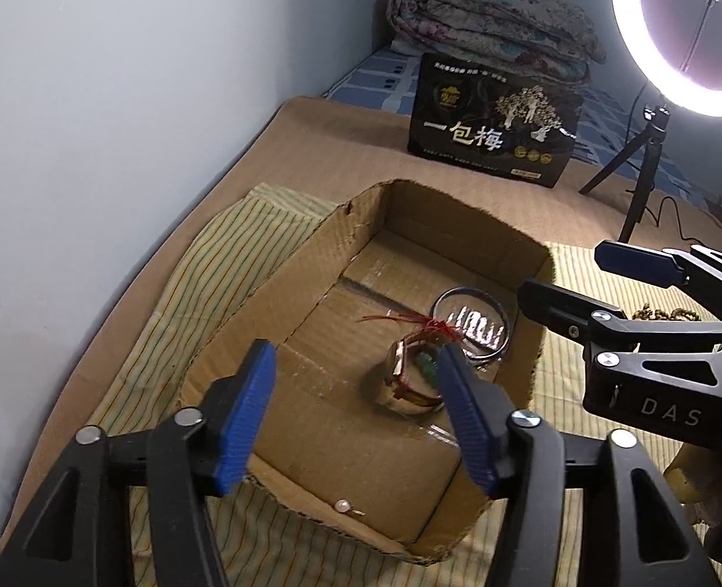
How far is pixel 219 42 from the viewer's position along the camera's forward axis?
1.007 feet

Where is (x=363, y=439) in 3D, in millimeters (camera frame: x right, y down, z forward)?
(2, 96, 219)

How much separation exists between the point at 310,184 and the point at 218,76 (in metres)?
0.177

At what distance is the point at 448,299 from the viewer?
296mm

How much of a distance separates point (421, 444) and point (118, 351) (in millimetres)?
243

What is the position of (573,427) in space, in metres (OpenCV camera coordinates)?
(0.168, 0.110, 0.231)

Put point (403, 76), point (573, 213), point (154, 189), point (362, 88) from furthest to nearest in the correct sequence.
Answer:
point (403, 76), point (362, 88), point (573, 213), point (154, 189)

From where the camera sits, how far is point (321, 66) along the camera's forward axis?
2.013 ft

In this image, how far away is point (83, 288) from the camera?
0.787 ft

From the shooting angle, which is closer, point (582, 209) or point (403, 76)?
point (582, 209)

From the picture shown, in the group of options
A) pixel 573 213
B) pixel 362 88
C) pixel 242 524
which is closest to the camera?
pixel 242 524

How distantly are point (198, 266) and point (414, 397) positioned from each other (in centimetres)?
21.2

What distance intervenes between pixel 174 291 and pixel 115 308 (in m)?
0.064

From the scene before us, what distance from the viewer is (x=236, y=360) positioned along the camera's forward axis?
0.216 metres

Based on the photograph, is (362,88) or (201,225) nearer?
(201,225)

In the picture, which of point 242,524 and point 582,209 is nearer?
point 242,524

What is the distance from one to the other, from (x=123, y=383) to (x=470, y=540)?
269 millimetres

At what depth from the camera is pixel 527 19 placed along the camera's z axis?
738 mm

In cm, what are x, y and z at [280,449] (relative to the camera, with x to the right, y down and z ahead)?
(-5.0, 10.2, 20.9)

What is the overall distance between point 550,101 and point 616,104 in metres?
1.077

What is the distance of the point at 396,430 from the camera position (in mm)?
225

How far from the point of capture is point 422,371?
25.6cm

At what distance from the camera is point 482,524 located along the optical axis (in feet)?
0.625
